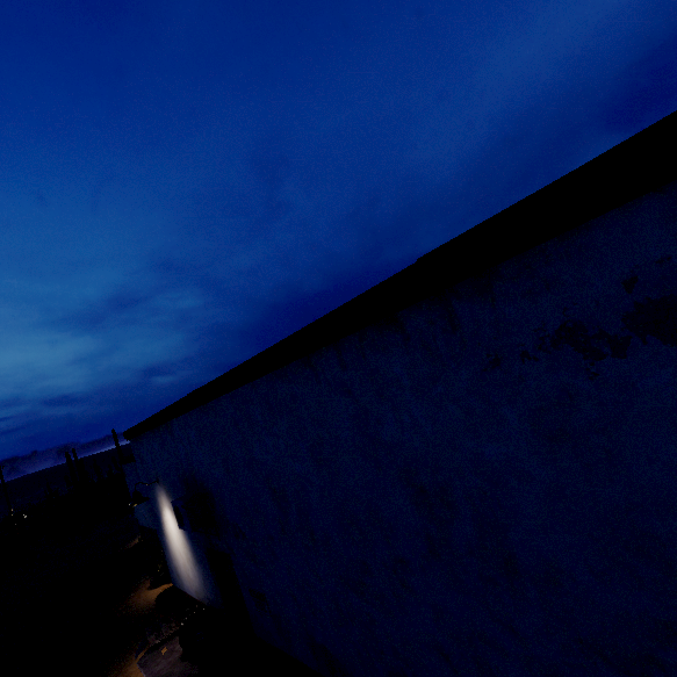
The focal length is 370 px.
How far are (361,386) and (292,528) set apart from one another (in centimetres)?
261

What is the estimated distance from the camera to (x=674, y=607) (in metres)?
2.07

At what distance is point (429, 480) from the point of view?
3094 mm

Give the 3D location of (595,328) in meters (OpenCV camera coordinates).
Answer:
(1.42, -0.05, 2.08)

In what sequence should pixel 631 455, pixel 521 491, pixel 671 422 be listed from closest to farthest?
pixel 671 422 → pixel 631 455 → pixel 521 491

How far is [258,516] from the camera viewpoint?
545 centimetres

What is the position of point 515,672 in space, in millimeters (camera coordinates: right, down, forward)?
(1349, 2566, 2862)

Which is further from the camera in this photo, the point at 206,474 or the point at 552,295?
the point at 206,474

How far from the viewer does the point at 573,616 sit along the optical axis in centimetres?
247

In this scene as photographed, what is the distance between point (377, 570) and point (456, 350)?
8.39 ft

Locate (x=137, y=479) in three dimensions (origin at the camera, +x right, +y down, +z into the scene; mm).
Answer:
(-9406, 6599, 17187)

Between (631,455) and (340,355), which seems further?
(340,355)

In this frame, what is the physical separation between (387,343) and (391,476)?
125 cm

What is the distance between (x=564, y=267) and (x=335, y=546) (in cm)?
371

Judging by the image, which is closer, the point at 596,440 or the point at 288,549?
the point at 596,440

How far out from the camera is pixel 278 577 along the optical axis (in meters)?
5.38

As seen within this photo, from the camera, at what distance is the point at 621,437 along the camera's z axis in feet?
6.85

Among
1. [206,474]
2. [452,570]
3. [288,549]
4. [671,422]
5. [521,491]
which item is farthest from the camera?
[206,474]

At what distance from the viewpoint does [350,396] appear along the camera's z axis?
11.7 feet

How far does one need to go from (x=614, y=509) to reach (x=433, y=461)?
46.6 inches

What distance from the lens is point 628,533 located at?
2154mm

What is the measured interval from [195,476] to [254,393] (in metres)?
3.32

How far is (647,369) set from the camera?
1955mm
